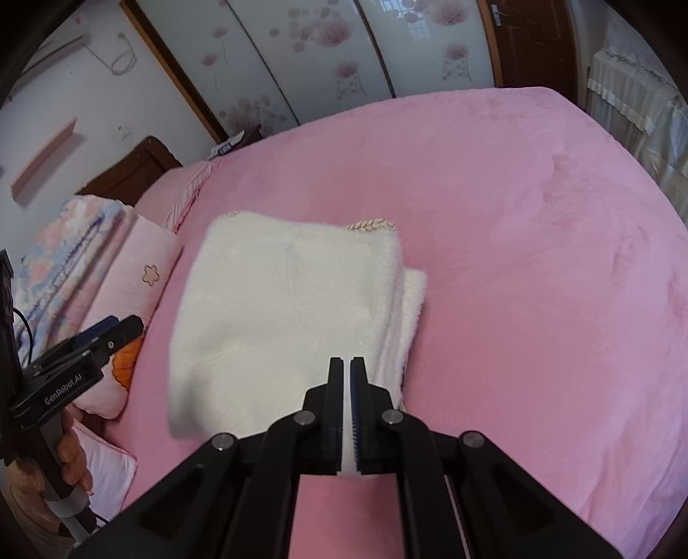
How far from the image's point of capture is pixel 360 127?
31.52 inches

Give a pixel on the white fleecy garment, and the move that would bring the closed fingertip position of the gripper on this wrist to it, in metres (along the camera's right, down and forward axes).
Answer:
[284, 318], offset (-0.055, -0.015, 0.108)

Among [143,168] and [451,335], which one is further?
[143,168]

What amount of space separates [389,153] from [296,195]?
283mm

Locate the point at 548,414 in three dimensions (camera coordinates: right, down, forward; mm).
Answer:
(250, 145, 224)

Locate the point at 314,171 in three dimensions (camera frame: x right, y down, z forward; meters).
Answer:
(-0.087, -0.367, 0.721)

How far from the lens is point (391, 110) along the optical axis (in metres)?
0.809

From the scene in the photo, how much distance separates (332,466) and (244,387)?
16.3cm

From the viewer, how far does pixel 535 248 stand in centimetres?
34.6

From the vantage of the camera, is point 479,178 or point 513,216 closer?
point 513,216

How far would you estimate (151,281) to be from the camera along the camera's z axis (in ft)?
2.096

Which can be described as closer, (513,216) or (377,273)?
(377,273)

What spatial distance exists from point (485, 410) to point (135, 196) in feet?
5.332

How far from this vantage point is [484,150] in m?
0.515

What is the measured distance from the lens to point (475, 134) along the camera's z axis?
22.17 inches

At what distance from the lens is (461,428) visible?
10.44 inches

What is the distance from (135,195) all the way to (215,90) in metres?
1.081

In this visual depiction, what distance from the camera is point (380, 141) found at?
69.0 cm
